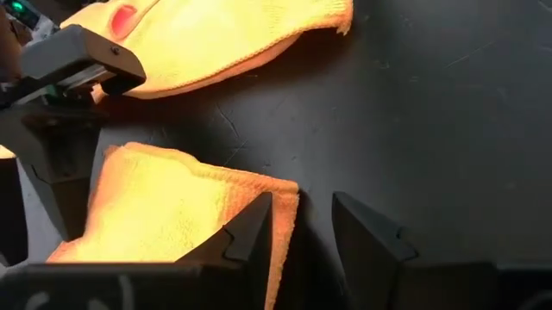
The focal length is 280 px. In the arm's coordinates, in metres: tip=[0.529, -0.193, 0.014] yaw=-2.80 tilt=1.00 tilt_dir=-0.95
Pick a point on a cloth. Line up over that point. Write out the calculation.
Cloth: at (167, 198)
Spot straight below the gripper: (313, 216)
Gap right in the image ~ -0.081 m
Gap up in the image ~ 0.022 m
Image right, in the arm's axes = (cos(yaw), sin(yaw)) = (cos(-2.80), sin(-2.80)) = (-0.942, -0.335)
Image up, in the arm's axes = (-sin(yaw), cos(yaw)) = (0.335, -0.942)
Move = gap right * image right + gap up * image up = -0.081 * (-0.942, -0.335) + 0.022 * (0.335, -0.942) = (0.084, 0.006) m
Target = tip + move = (0.529, -0.193) + (0.084, 0.006) = (0.613, -0.187) m
Distance to move = sqrt(0.084**2 + 0.006**2) = 0.084 m
Lined up before the move (within 0.02 m)? 0.084 >= 0.02, so no
